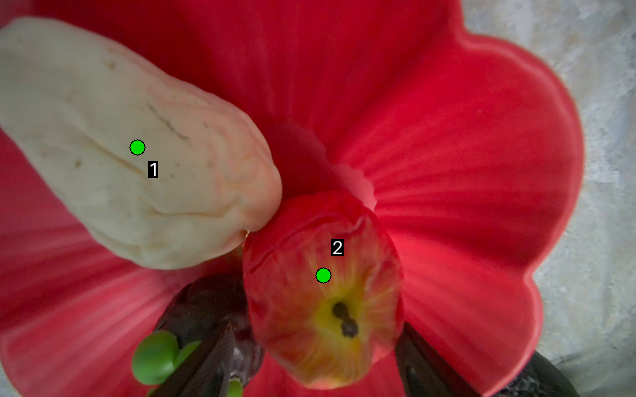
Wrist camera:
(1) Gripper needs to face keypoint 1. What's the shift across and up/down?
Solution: left 4.7 cm; up 7.3 cm
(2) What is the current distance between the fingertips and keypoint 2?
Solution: approximately 3.4 cm
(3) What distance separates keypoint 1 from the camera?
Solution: approximately 6.0 cm
